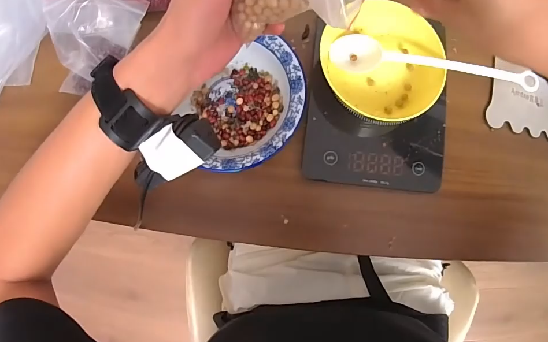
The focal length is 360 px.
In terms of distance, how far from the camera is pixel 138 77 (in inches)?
8.59

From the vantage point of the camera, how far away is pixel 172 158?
254mm

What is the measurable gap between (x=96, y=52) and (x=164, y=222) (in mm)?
190

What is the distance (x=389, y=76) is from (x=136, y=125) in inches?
9.59

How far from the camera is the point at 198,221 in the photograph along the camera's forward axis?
0.366 metres

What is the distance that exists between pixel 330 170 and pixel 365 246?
0.291ft

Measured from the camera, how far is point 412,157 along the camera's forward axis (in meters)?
0.334

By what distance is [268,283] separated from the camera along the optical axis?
462mm

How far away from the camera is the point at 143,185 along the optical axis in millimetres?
267

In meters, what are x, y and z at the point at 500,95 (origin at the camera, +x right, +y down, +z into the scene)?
(0.263, -0.090, 0.346)

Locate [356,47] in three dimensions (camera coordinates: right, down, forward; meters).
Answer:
(0.082, -0.124, 0.334)

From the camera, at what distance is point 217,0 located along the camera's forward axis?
0.212 meters

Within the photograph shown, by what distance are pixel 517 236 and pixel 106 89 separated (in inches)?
17.31

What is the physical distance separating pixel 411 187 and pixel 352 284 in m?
0.173

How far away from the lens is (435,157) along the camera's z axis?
1.092ft

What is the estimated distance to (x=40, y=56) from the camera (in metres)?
0.360

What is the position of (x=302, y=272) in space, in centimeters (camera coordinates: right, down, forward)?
(3.8, 13.6, 46.2)
